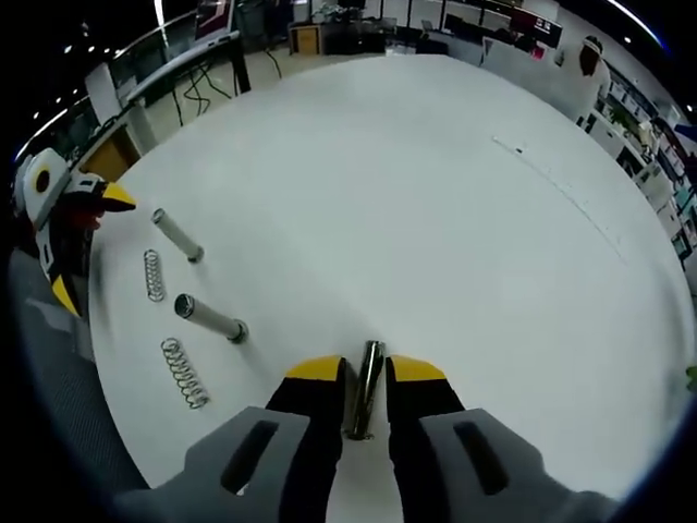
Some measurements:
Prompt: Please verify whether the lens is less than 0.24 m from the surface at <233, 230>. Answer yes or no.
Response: Yes

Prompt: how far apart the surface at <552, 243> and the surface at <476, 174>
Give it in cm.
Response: 10.9 cm

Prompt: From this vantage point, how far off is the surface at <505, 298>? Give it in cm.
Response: 14.3 cm

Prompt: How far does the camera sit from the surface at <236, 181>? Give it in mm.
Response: 208 mm

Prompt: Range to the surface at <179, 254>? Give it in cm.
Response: 16.5 cm

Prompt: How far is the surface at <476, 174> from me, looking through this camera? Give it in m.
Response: 0.211 m

